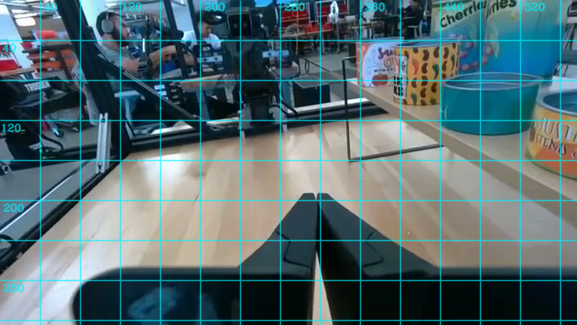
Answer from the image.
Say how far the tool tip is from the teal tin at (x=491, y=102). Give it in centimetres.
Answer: 17.0 centimetres.
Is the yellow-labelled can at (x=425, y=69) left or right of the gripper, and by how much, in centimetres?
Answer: Right: 12.4 centimetres.
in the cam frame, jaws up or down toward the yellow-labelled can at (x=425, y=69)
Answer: Up.
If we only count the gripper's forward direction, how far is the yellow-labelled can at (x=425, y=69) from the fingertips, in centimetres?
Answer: 20.0 centimetres.
